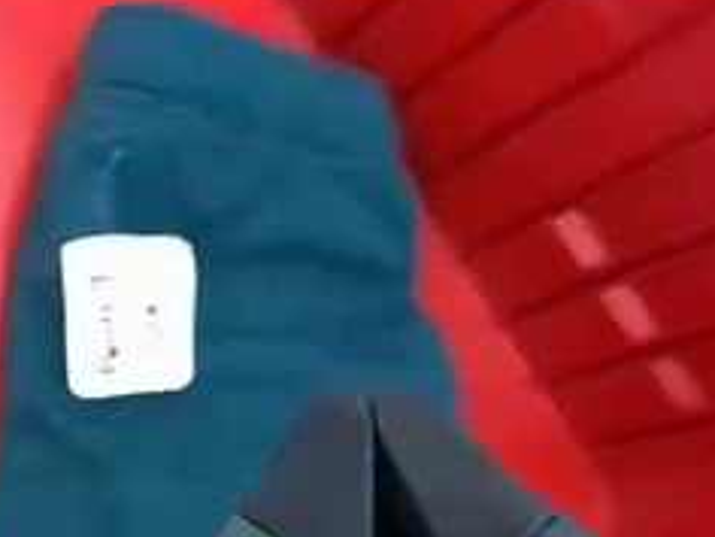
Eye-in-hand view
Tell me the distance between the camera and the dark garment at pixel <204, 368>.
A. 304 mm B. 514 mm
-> A
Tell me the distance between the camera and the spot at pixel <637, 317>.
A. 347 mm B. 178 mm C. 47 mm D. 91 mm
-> A
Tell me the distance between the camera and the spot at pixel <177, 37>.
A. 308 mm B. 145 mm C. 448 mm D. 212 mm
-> A
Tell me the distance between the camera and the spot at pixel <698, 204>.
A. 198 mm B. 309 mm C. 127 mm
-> B
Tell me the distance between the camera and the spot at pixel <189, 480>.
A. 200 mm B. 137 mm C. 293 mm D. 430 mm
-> C
